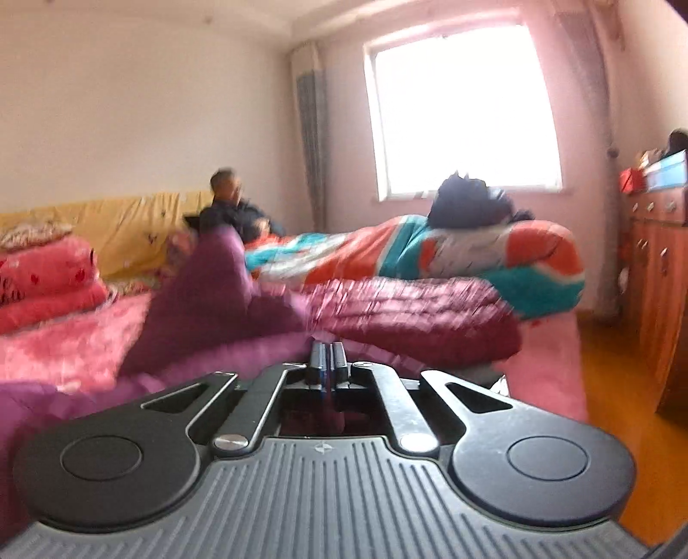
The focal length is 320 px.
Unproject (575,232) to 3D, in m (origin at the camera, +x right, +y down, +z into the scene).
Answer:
(1.409, -0.294, 1.479)

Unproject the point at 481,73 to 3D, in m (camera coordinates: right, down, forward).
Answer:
(0.966, -1.392, 1.631)

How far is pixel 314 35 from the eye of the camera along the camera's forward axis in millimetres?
2085

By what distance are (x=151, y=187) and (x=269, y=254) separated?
3.609ft

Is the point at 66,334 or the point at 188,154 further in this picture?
the point at 188,154

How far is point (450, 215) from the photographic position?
2.664ft

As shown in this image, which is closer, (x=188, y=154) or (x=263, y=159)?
(x=188, y=154)

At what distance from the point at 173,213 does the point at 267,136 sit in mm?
1038

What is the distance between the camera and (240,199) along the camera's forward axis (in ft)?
5.570

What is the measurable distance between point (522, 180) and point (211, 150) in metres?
2.053

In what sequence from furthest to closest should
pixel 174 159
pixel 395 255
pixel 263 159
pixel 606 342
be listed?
pixel 263 159
pixel 174 159
pixel 606 342
pixel 395 255

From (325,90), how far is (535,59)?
65.76 inches

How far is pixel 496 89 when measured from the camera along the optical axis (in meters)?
1.606

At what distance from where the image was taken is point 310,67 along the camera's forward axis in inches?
88.11

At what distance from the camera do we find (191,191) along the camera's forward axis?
6.076ft

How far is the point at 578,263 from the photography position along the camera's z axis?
512 millimetres

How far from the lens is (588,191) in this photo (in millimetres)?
1360

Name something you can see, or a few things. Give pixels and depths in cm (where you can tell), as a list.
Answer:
- maroon quilted garment (409, 310)
- dark jacket (234, 211): 157.7 cm
- bright window (465, 120)
